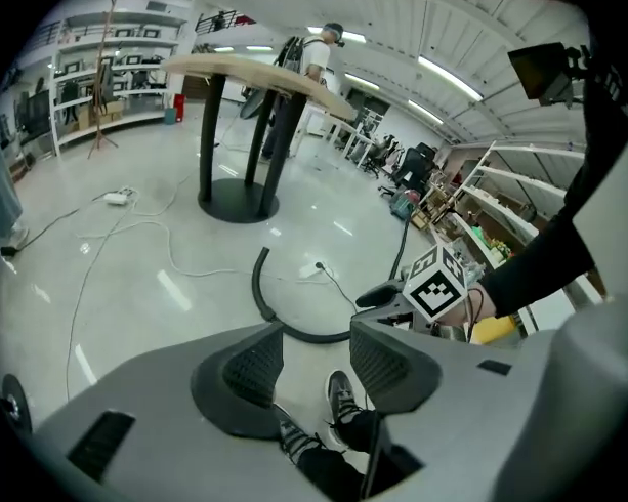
pixel 218,297 distance to camera (metres)	0.6
pixel 306,296 camera distance (metres)	0.7
pixel 447,216 distance from lens (metres)	2.1
nearer item, pixel 402,294 vs pixel 312,126	pixel 402,294
